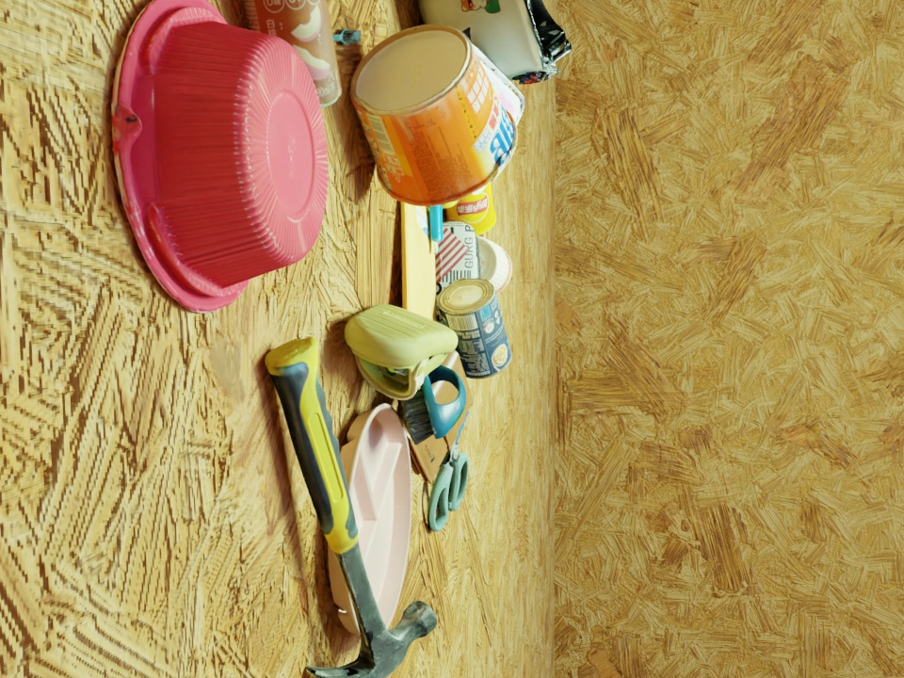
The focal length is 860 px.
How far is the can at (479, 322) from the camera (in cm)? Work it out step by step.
Opposite edges: (458, 279), (493, 375)
Physical size across the view ≈ 13.0 cm
Apparent size = sqrt((493 - 458)^2 + (375 - 279)^2) = 102 px
Depth = focal length * physical size / apparent size = 860 * 13.0 / 102 = 109.6 cm
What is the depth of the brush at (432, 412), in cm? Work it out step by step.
Opposite edges: (462, 380), (409, 435)
Physical size across the view ≈ 8.2 cm
Apparent size = sqrt((462 - 409)^2 + (435 - 380)^2) = 76 px
Depth = focal length * physical size / apparent size = 860 * 8.2 / 76 = 92.8 cm
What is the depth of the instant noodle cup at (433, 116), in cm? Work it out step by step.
Opposite edges: (392, 35), (468, 194)
Physical size across the view ≈ 17.0 cm
Apparent size = sqrt((468 - 392)^2 + (194 - 35)^2) = 176 px
Depth = focal length * physical size / apparent size = 860 * 17.0 / 176 = 83.1 cm
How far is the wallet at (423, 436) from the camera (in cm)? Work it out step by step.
Opposite edges: (456, 352), (427, 482)
Physical size across the view ≈ 16.0 cm
Apparent size = sqrt((456 - 427)^2 + (482 - 352)^2) = 133 px
Depth = focal length * physical size / apparent size = 860 * 16.0 / 133 = 103.5 cm
